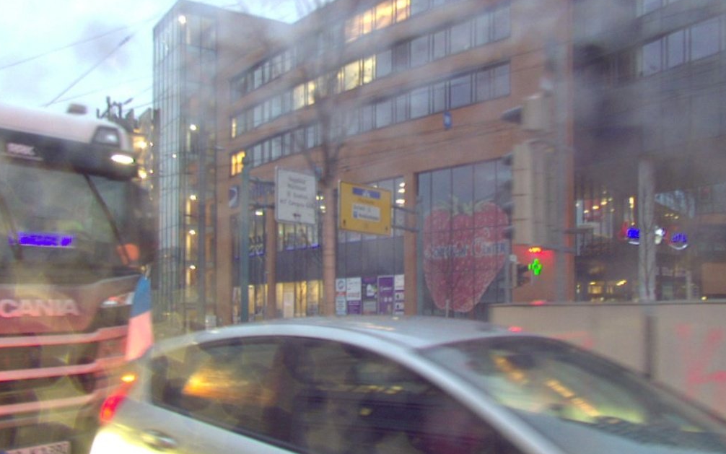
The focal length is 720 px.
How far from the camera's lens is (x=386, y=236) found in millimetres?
33723

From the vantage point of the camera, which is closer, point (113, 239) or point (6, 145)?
point (6, 145)

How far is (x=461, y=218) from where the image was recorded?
42863 mm

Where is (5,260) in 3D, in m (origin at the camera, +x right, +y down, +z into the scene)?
(-2.56, 0.23, 5.04)

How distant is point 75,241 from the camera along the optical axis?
224 inches

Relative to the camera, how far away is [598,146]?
41.0 meters

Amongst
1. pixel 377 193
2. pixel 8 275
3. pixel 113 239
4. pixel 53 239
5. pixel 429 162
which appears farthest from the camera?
pixel 429 162

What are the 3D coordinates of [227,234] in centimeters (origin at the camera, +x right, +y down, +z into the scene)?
(-1190, 69, 6284)

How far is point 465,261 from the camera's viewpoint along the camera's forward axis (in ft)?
139

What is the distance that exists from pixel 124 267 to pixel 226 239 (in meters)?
58.1

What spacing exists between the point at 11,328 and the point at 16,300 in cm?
19

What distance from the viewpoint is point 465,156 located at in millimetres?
42680

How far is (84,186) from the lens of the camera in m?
6.40

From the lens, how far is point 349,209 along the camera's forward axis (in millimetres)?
31811

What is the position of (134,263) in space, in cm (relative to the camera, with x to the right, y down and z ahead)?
(-190, 30, 589)

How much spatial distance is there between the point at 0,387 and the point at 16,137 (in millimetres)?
1713

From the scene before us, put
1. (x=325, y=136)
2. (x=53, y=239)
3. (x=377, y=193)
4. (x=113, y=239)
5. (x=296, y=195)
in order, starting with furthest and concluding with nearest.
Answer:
1. (x=377, y=193)
2. (x=296, y=195)
3. (x=325, y=136)
4. (x=53, y=239)
5. (x=113, y=239)

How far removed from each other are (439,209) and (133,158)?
38579 millimetres

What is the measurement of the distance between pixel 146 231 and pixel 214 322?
3.12 metres

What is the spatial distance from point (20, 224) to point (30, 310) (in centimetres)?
141

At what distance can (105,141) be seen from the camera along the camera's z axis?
5809 mm

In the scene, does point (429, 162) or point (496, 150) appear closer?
point (496, 150)

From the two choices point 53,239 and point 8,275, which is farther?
point 53,239
